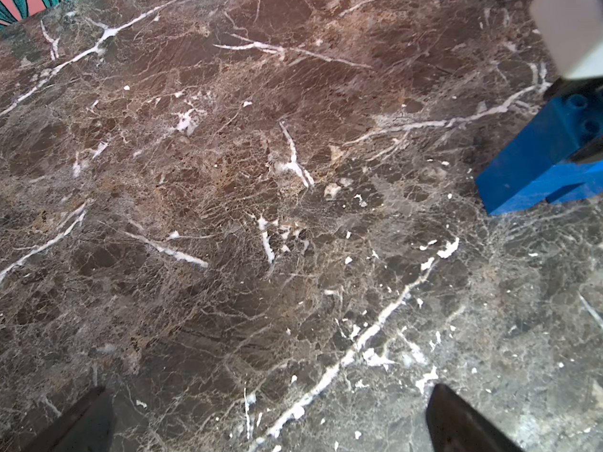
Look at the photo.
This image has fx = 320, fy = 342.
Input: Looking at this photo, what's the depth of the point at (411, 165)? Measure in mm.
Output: 294
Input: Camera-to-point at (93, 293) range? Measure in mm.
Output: 259
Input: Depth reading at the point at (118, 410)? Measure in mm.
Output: 232
